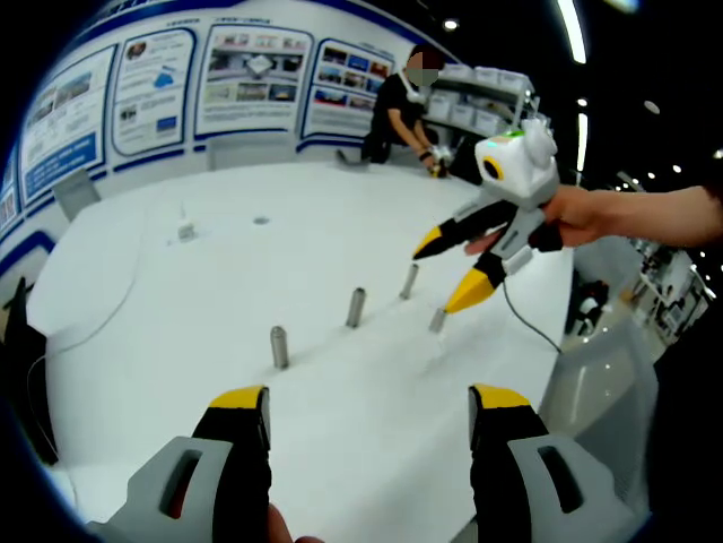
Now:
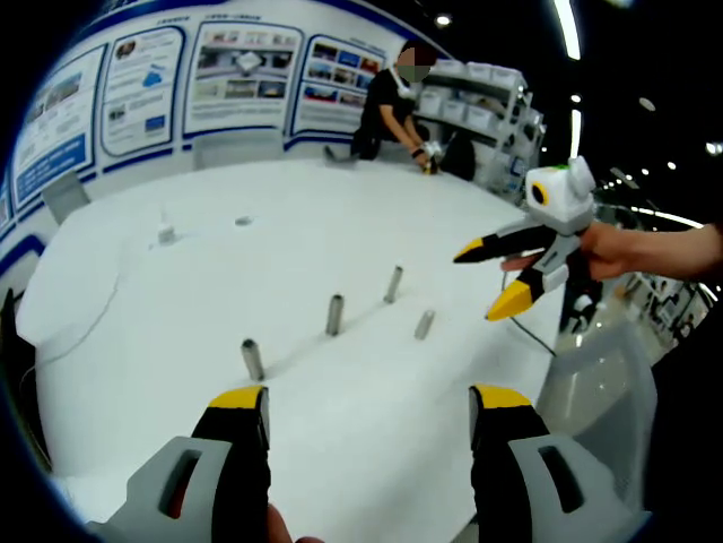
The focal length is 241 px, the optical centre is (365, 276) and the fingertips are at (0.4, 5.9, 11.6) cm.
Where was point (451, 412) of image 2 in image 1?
[457, 410]
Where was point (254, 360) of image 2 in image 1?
[281, 346]
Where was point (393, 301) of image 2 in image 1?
[409, 297]
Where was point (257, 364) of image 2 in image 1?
[283, 351]
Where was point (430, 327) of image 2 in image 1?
[443, 323]
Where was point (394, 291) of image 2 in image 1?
[410, 287]
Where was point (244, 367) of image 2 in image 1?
[270, 353]
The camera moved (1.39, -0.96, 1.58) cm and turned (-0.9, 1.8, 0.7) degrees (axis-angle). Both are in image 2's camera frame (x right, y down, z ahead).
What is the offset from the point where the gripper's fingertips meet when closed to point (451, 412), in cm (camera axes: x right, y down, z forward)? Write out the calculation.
Match in image 1: (457, 410)
Lens distortion: too large to triangulate
Depth by eye ≈ 21.9 cm
Right of the camera ≈ 9.3 cm
Down from the camera ≈ 14.7 cm
From the fingertips = (right, down, depth) - fingertips = (9.3, 14.7, 21.9) - (0.4, 5.9, 11.6) = (8.9, 8.8, 10.3) cm
Is that point where the fingertips would close? no
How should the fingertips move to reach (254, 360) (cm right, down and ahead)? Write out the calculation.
Match in image 1: (281, 346)
Lens distortion: too large to triangulate
Depth by eye ≈ 18.8 cm
Right of the camera ≈ -9.8 cm
Down from the camera ≈ 7.4 cm
From the fingertips = (right, down, depth) - fingertips = (-9.8, 7.4, 18.8) - (0.4, 5.9, 11.6) = (-10.2, 1.5, 7.2) cm
Is that point where the fingertips would close? no
